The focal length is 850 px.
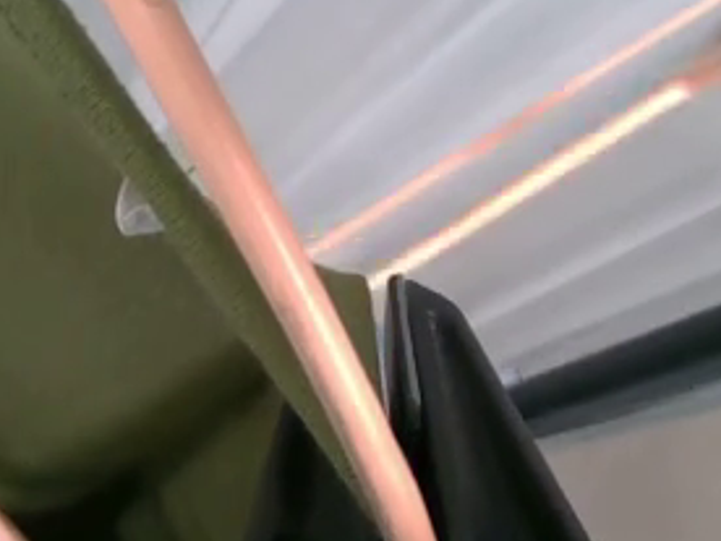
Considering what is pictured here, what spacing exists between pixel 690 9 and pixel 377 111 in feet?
1.16

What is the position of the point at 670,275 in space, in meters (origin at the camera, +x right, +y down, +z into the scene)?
(0.473, 0.009, 1.337)

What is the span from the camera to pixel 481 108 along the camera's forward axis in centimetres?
104.1

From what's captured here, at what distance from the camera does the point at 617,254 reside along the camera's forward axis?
124.2cm

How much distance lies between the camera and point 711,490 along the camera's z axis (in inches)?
50.25

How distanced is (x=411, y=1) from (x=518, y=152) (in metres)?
0.25

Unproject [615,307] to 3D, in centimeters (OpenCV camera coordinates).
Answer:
(41.8, 6.1, 143.1)

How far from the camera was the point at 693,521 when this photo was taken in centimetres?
127.7

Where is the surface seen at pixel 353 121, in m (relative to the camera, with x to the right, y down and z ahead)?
(-0.010, -0.181, 1.058)

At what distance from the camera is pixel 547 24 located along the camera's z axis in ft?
3.07

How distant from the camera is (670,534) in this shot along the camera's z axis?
1.29 metres

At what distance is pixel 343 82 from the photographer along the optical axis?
1.01m

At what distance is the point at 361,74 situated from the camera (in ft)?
3.27

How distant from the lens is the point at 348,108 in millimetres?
1040

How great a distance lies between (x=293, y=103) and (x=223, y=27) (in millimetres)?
172
